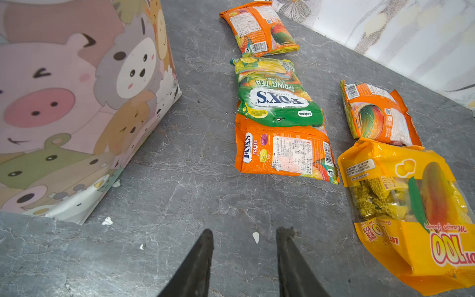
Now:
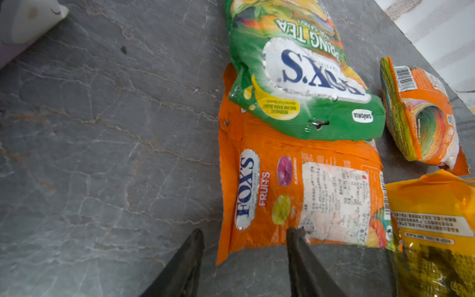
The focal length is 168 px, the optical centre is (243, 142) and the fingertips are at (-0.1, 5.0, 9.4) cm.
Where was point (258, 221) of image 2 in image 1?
[253, 160]
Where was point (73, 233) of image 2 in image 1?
[186, 163]
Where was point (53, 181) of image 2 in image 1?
[180, 147]
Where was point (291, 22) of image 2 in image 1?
[262, 79]
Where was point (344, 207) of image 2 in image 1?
[295, 155]
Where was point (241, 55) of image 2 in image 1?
[241, 96]
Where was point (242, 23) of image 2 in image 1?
[242, 84]
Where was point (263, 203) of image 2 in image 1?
[255, 153]
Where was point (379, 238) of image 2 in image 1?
[322, 174]
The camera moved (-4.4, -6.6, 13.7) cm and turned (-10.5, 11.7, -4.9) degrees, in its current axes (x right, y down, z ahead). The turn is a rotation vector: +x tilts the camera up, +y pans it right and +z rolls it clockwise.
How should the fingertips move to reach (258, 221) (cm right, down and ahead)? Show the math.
In image 1: (253, 160)
Lens distortion: small
Corrected for the turn = (253, 160) rotated by (10.5, -11.7, 4.9) degrees = (218, 128)
Parallax in y = 128 − 221 = -93 px
Pixels from centre = 128 − 142 = -14 px
Depth = (focal length × move down − pixels from centre × move ahead) ÷ parallax = (168 × (-6.6) − (-14) × 13.7) ÷ (-93) = (-1108.8 − (-191.8)) ÷ (-93) = -917 ÷ (-93) = 9.9 cm
Right of the camera ≈ 0.9 cm
Down from the camera ≈ 4.3 cm
From the fingertips = (right, down, depth) − fingertips = (0.9, 4.3, 9.9) − (-0.1, 5.0, 9.4) = (1.0, -0.7, 0.5) cm
Is that point where the fingertips would close? maybe
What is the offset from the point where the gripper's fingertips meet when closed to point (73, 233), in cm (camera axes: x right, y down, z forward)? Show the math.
In image 1: (186, 163)
Lens distortion: small
Corrected for the turn = (186, 163) rotated by (10.5, -11.7, 4.9) degrees = (144, 126)
Parallax in y = 126 − 233 = -107 px
Pixels from centre = 126 − 142 = -16 px
Depth = (focal length × move down − pixels from centre × move ahead) ÷ parallax = (168 × (-6.6) − (-16) × 13.7) ÷ (-107) = (-1108.8 − (-219.2)) ÷ (-107) = -889.6 ÷ (-107) = 8.3 cm
Right of the camera ≈ -8.5 cm
Down from the camera ≈ 4.2 cm
From the fingertips = (right, down, depth) − fingertips = (-8.5, 4.2, 8.3) − (-0.1, 5.0, 9.4) = (-8.4, -0.8, -1.1) cm
Is that point where the fingertips would close? no
